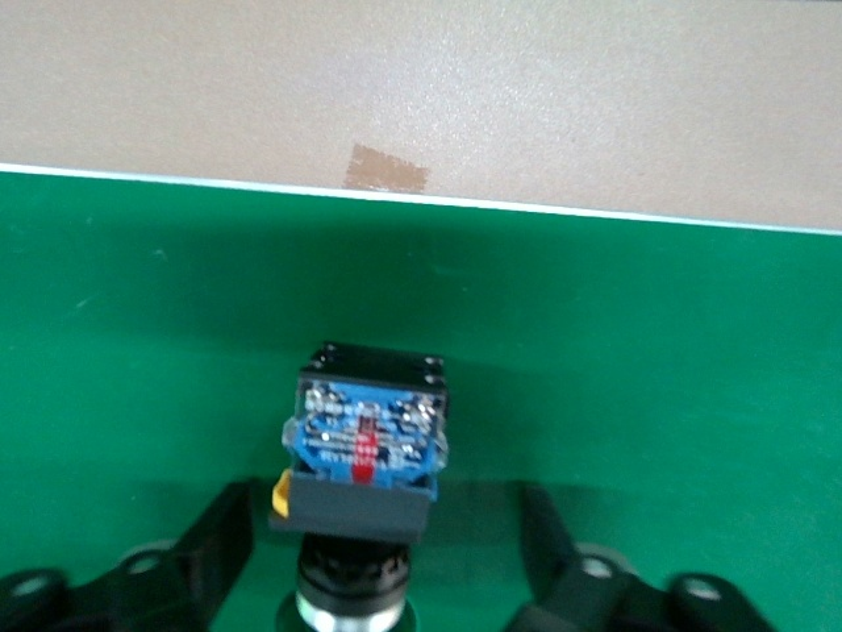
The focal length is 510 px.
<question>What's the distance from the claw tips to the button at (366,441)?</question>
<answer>2.6 in away.</answer>
